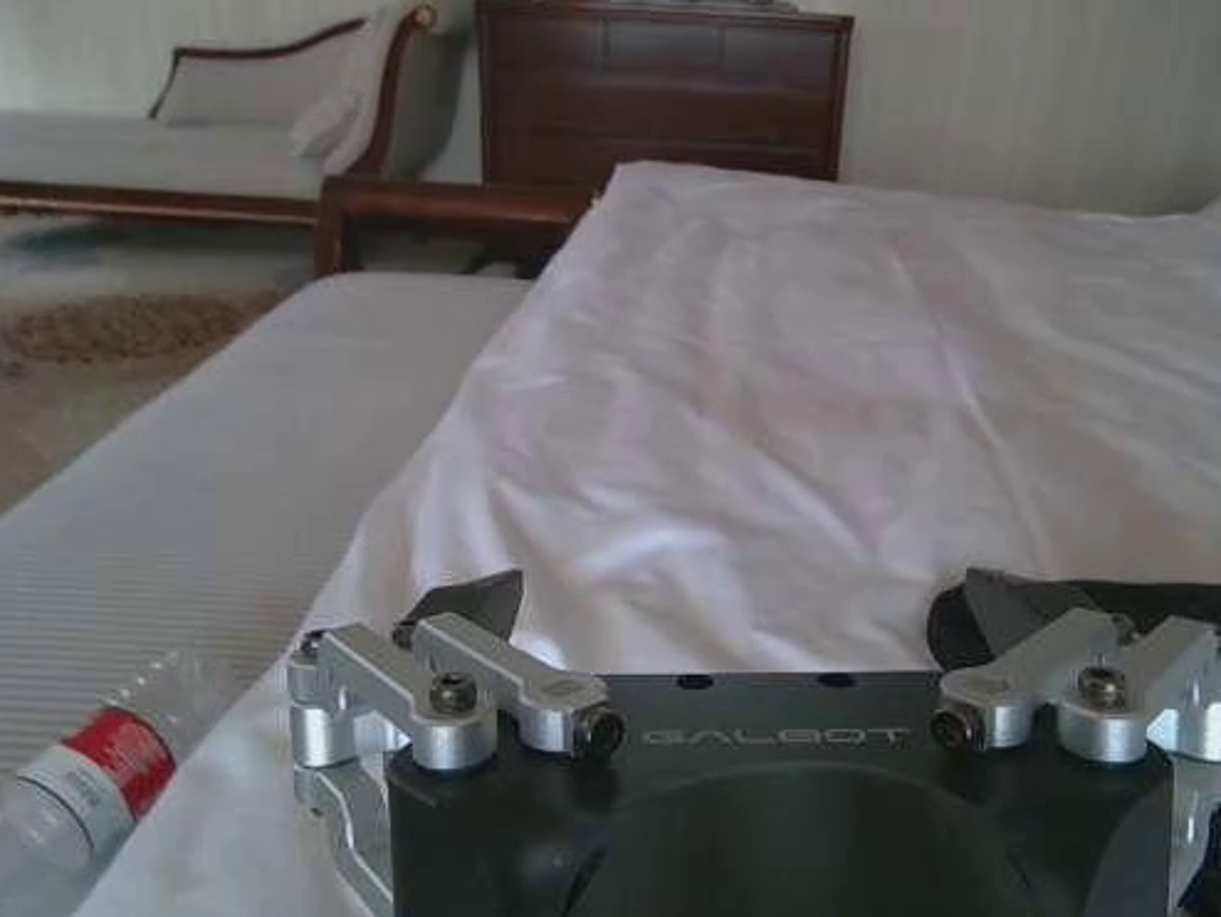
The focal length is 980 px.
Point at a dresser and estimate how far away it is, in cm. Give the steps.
Location: (594, 82)
Endpoints: (483, 87), (843, 107)
Size in the image = sqrt((843 - 483)^2 + (107 - 87)^2) = 361 px
Real size: about 113.2 cm
Depth = focal length * real size / size in the image = 980 * 113.2 / 361 = 307.3 cm
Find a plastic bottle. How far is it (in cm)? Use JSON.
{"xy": [1, 883], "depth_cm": 47.4}
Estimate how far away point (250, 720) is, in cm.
41.0
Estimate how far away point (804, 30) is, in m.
2.98
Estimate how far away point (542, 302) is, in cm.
102.4
